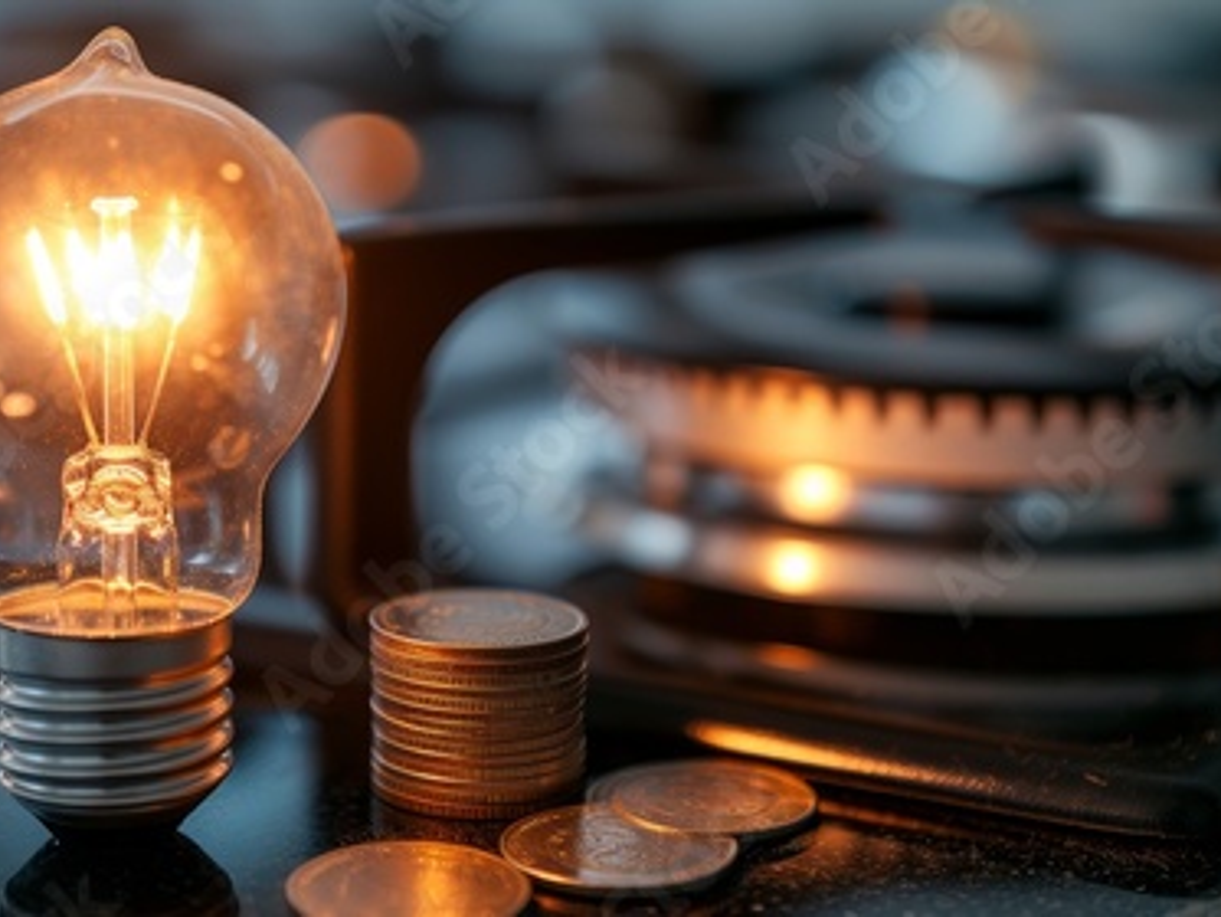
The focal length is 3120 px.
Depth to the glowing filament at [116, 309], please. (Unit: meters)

0.352 m

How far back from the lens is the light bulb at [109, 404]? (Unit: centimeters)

35.3 cm

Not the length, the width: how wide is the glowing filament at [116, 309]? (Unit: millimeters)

16 mm

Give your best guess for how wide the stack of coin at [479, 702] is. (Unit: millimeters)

24 mm

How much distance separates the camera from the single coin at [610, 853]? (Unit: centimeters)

34.2 cm

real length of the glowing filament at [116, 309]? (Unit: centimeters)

2.8 cm

